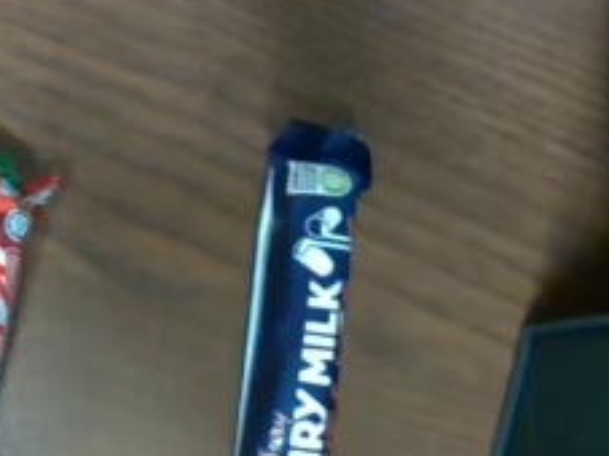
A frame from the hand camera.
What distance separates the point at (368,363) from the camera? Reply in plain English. The camera is separated from the point at (368,363) by 295 millimetres.
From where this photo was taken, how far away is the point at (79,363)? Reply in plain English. The range from the camera to the point at (79,363) is 262 millimetres.
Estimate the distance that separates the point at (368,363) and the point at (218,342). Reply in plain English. The point at (218,342) lies at a distance from the point at (368,363) of about 51 millimetres.
